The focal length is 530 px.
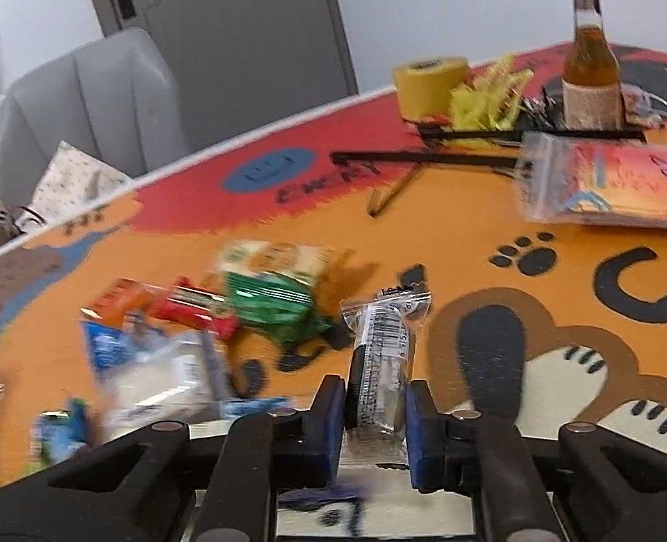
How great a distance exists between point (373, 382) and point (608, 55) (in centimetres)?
37.4

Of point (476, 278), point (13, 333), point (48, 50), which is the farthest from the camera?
point (48, 50)

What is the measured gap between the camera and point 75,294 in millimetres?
419

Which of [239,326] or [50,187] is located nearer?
[239,326]

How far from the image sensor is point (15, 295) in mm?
455

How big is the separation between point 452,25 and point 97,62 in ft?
2.769

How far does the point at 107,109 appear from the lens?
1.061 meters

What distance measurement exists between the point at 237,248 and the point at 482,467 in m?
0.294

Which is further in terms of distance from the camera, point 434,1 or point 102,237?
point 434,1

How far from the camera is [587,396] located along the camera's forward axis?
0.216 meters

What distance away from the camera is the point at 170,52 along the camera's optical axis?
181.3 centimetres

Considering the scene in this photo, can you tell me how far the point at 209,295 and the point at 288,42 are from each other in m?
1.857

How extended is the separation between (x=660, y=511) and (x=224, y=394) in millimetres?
222

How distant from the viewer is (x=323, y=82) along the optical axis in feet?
6.797

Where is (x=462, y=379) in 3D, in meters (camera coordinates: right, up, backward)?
(0.062, -0.053, -0.247)

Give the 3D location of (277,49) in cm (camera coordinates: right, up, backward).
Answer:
(-23.1, 86.1, -194.3)

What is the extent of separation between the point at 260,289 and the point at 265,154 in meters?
0.315

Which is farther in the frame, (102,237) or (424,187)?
(102,237)

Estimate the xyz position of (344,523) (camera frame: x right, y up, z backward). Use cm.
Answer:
(0.3, -10.4, -20.1)

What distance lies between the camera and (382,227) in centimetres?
37.8

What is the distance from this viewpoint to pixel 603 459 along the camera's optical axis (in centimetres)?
7.5

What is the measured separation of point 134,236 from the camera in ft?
1.576

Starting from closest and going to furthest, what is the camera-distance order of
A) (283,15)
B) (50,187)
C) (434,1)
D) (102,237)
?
1. (102,237)
2. (50,187)
3. (434,1)
4. (283,15)
